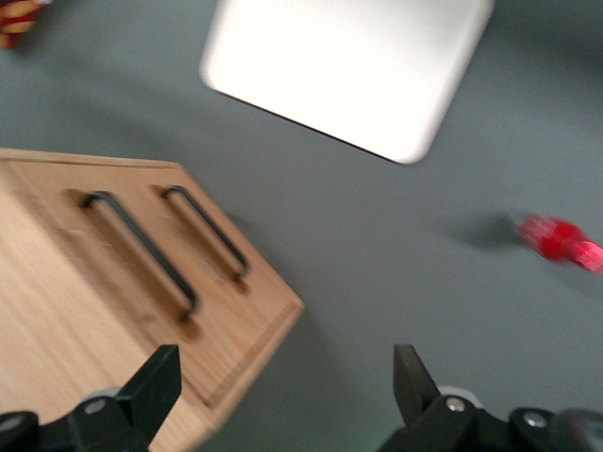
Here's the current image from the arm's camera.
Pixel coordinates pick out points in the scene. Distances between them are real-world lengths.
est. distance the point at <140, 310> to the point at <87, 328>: 4.6 cm
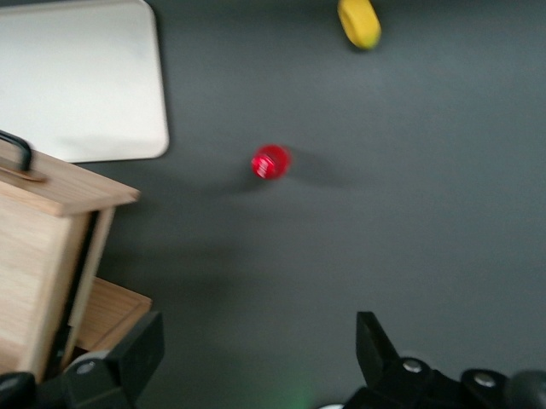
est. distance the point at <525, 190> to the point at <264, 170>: 47.6 cm
